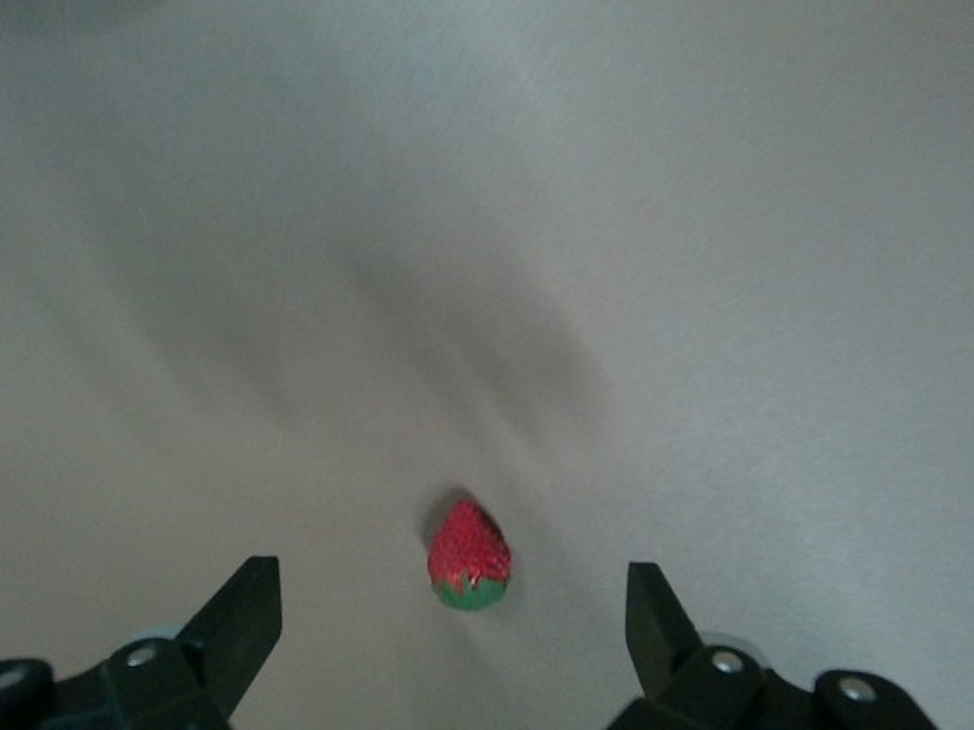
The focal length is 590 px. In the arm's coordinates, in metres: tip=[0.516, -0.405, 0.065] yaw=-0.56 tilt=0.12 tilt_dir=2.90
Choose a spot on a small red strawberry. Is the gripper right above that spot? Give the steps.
Small red strawberry: pixel (467, 563)
Where the gripper would land: (482, 516)
Error right in the picture ≈ -0.003 m
Error up in the picture ≈ -0.012 m
Picture right, in the arm's axes = (cos(yaw), sin(yaw)) = (cos(-0.56), sin(-0.56)) = (0.847, -0.531)
Picture up, in the arm's axes = (-sin(yaw), cos(yaw)) = (0.531, 0.847)
Move = error right · picture right + error up · picture up = -0.003 · (0.847, -0.531) + (-0.012) · (0.531, 0.847) = (-0.009, -0.009) m
Target = tip + move = (0.516, -0.405) + (-0.009, -0.009) = (0.507, -0.414) m
Length of the move = √((-0.009)² + (-0.009)²) = 0.013 m
Lined up (within 0.02 m)? 0.013 < 0.02, so yes
